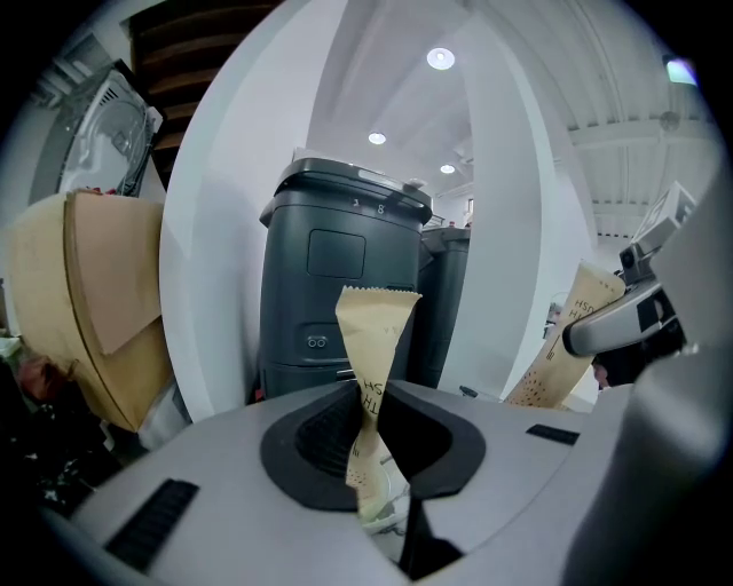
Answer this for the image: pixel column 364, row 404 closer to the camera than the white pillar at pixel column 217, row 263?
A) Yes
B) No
A
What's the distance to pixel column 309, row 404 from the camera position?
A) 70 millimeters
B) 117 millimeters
A
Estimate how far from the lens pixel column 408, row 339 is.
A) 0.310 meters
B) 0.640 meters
B
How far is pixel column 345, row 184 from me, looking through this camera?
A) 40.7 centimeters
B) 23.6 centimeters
A
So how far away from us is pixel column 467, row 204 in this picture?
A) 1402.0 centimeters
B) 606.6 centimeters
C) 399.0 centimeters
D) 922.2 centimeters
B
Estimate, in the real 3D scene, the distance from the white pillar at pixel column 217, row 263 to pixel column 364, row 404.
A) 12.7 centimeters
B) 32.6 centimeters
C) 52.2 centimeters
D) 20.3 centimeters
C
